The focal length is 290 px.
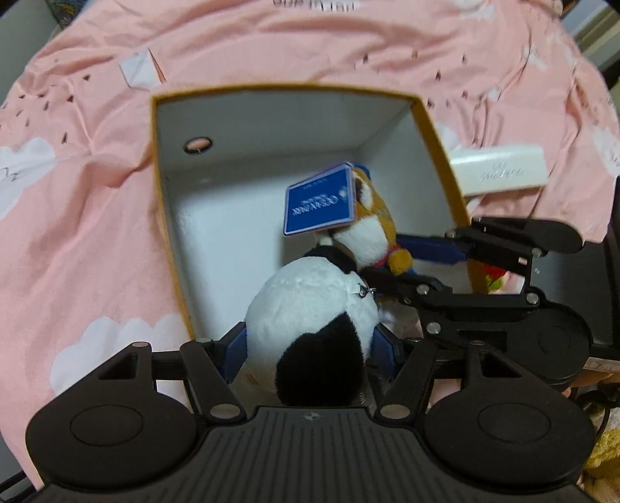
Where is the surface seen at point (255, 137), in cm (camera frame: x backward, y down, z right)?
(-22.6, -10.2, -4.7)

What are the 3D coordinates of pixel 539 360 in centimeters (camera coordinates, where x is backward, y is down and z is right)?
(-9.0, 4.4, 9.8)

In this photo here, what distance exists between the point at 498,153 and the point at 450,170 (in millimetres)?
165

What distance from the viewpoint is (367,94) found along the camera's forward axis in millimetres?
198

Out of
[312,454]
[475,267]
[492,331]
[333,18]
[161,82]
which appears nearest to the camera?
[312,454]

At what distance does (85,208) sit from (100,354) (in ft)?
0.428

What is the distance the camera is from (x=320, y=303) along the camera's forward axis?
4.74 inches

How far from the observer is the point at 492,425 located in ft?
0.153

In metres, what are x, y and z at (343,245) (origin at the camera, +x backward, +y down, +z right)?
(-0.172, -0.008, 0.019)

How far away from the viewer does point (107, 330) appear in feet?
0.555

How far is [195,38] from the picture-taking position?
25.8 centimetres

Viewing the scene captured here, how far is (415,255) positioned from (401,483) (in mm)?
168

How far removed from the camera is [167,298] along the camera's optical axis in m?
0.197

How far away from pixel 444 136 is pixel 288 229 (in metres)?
0.263

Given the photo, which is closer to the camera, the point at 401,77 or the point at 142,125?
the point at 142,125

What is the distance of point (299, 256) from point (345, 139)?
0.128m

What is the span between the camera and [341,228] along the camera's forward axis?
0.169m

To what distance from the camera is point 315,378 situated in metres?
0.112

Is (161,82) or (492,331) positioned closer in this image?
(492,331)

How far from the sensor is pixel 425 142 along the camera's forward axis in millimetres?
223

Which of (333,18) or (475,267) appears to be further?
(333,18)

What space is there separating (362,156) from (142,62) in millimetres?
286

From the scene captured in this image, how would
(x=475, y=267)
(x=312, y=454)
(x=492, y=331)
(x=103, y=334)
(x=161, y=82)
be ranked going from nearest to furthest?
(x=312, y=454) → (x=492, y=331) → (x=103, y=334) → (x=475, y=267) → (x=161, y=82)
